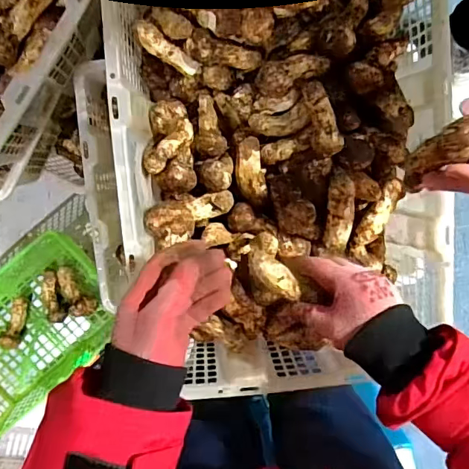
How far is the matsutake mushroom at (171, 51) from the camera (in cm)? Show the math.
Edge pixels: (134, 24), (193, 75)
True size ≈ 8.8 cm
Size in pixels = sqrt((193 - 134)^2 + (75 - 24)^2) = 78 px
Focal length ≈ 460 px
Depth = focal length * true size / size in pixels = 460 * 8.8 / 78 = 51.9 cm
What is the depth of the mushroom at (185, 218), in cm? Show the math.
Edge pixels: (145, 229), (234, 200)
True size ≈ 11.1 cm
Size in pixels = sqrt((234 - 145)^2 + (229 - 200)^2) = 94 px
Depth = focal length * true size / size in pixels = 460 * 11.1 / 94 = 54.3 cm
